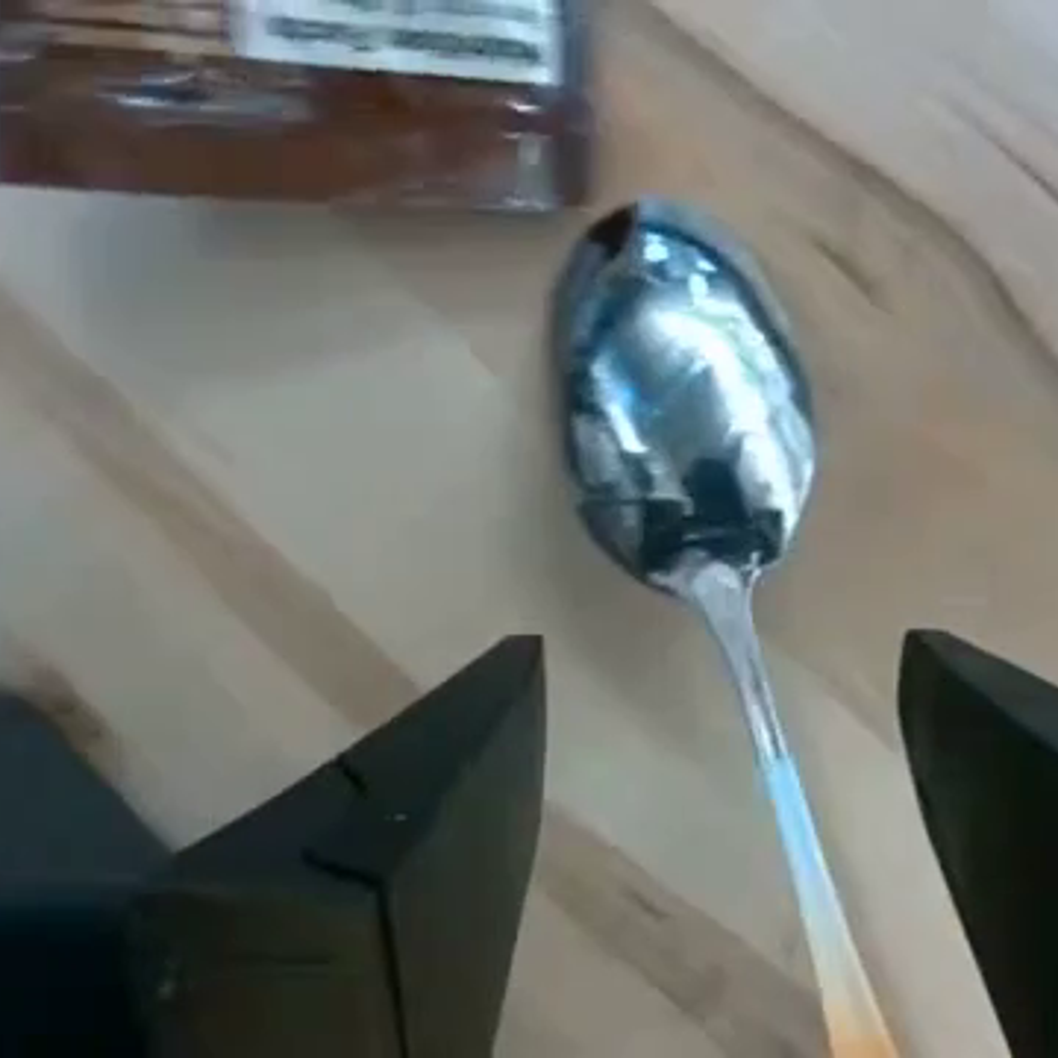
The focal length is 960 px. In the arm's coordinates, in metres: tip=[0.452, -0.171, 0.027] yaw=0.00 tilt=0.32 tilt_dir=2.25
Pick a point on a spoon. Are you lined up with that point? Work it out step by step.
Spoon: at (680, 371)
Where the gripper would land: (766, 632)
Error right in the image ≈ -0.011 m
Error up in the image ≈ 0.037 m
Image right, in the arm's axes = (cos(yaw), sin(yaw)) = (cos(0.00), sin(0.00)) = (1.000, 0.000)
Image up, in the arm's axes = (-sin(yaw), cos(yaw)) = (0.000, 1.000)
Move = error right · image right + error up · image up = -0.011 · (1.000, 0.000) + 0.037 · (0.000, 1.000) = (-0.011, 0.037) m
Target = tip + move = (0.452, -0.171) + (-0.011, 0.037) = (0.441, -0.134) m
Distance to move = √((-0.011)² + 0.037²) = 0.039 m
Lined up (within 0.02 m)? 0.039 ≥ 0.02, so no
